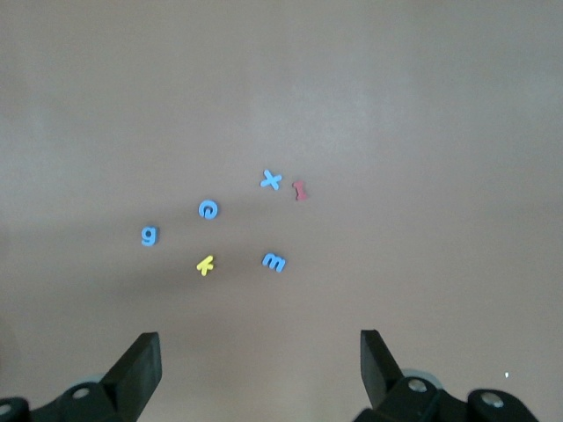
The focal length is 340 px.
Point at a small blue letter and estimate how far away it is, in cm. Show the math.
Location: (273, 261)
Opposite edges: (263, 257), (283, 266)
Apparent size = sqrt((283 - 263)**2 + (266 - 257)**2) = 22 px
True size ~ 3.7 cm
Depth = focal length * true size / apparent size = 340 * 3.7 / 22 = 57.2 cm
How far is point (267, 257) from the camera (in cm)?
59.4
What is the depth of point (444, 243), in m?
0.606
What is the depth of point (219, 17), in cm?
53.5
